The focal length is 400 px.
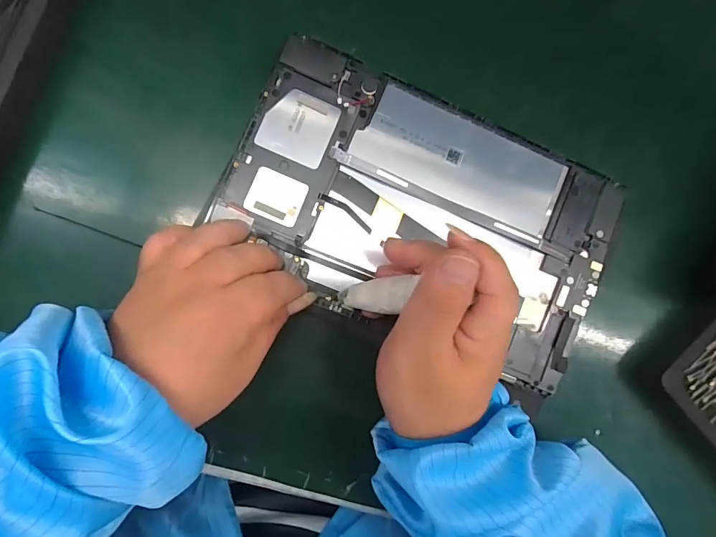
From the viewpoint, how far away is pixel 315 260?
0.246 metres

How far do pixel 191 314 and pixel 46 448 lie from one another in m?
0.074

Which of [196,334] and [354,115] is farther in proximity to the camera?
[354,115]

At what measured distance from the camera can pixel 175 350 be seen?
0.174 m

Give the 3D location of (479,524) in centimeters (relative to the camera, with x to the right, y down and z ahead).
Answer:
(5.4, 11.4, 17.9)

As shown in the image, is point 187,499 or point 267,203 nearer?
point 267,203

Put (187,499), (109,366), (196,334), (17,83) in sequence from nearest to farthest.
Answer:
(109,366) → (196,334) → (17,83) → (187,499)

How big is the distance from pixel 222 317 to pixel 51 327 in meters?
0.066

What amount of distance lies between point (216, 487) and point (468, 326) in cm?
22.3

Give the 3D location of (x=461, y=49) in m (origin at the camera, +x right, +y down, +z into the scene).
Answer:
(0.078, -0.164, 0.302)

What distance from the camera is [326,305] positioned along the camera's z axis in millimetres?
243

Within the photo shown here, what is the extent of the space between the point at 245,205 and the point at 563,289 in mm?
206

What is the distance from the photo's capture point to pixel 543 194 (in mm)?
263

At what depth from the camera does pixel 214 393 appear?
7.46 inches

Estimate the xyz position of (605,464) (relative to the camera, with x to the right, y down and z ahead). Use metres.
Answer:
(0.147, 0.116, 0.238)

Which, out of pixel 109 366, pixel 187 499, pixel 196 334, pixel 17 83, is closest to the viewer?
pixel 109 366

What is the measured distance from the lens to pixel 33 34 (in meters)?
0.233

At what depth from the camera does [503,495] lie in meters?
0.187

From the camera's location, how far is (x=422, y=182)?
251mm

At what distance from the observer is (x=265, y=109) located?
0.800 feet

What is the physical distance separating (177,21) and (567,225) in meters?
0.284

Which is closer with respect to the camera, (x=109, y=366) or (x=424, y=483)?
(x=109, y=366)

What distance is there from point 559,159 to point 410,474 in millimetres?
212
